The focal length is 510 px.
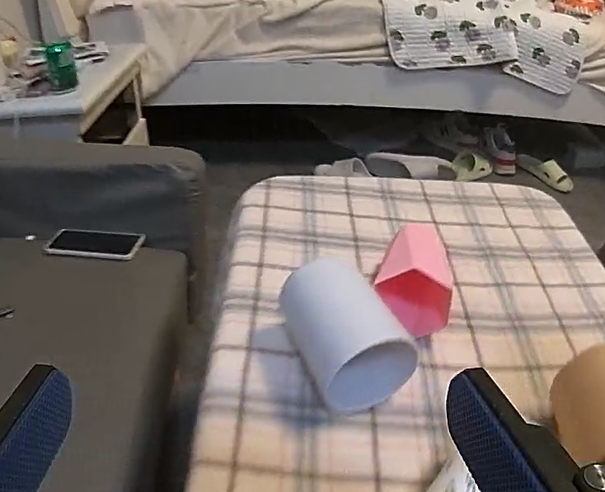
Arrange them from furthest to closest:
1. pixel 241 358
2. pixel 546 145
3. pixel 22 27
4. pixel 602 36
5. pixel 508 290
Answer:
1. pixel 546 145
2. pixel 602 36
3. pixel 22 27
4. pixel 508 290
5. pixel 241 358

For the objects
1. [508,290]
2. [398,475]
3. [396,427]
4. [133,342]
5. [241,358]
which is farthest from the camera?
[133,342]

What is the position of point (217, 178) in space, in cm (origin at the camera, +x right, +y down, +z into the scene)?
(-27.2, -21.6, 160.3)

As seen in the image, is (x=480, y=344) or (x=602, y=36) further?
(x=602, y=36)

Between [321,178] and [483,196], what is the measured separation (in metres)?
0.203

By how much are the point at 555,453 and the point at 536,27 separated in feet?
5.225

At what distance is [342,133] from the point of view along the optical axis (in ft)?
5.966

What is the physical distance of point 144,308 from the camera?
700 millimetres

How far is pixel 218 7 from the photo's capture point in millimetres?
1344

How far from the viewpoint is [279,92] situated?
1.456m

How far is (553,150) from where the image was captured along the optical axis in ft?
5.964

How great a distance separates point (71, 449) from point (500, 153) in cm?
160.7

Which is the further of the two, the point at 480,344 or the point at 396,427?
the point at 480,344

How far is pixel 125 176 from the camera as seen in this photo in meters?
0.787

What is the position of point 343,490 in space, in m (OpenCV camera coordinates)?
(0.028, 0.155, 0.297)

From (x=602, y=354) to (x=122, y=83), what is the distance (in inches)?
47.31

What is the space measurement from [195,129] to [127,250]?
3.847ft

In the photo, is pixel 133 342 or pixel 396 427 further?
pixel 133 342

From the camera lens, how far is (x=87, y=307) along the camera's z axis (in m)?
0.690

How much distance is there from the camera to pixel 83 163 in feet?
2.551

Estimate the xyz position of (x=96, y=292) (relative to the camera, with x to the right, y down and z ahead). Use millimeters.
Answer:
(-308, 71, 718)

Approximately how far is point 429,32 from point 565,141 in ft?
2.924

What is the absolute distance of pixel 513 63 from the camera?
54.50 inches
